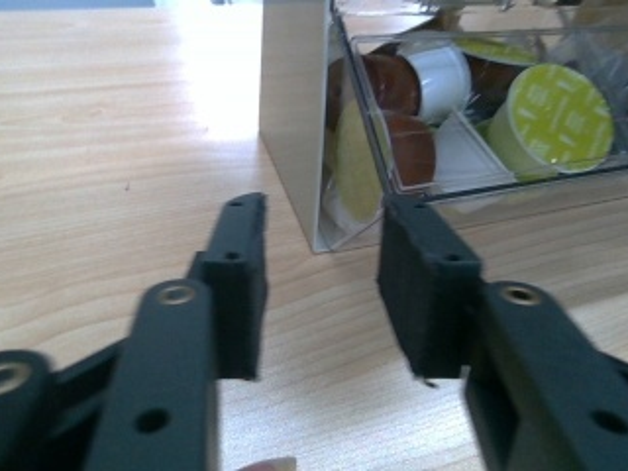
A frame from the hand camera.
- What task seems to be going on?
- The gripper seems to be working near a container of capsules or small cups, perhaps to open it or pick something from it.
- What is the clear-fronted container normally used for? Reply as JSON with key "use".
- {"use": "storing small items"}
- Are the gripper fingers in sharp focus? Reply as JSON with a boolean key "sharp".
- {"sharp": false}
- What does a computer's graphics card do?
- A graphics card processes and renders images for display on a screen.
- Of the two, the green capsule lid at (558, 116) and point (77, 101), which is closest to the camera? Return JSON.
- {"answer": "green capsule lid at (558, 116)"}
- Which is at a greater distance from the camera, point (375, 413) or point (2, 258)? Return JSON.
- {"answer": "point (2, 258)"}
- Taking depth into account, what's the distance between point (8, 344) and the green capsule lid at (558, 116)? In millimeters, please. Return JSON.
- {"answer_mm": 270}
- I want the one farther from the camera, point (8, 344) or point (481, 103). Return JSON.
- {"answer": "point (481, 103)"}
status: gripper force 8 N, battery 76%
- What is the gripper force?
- The gripper force is 8 N.
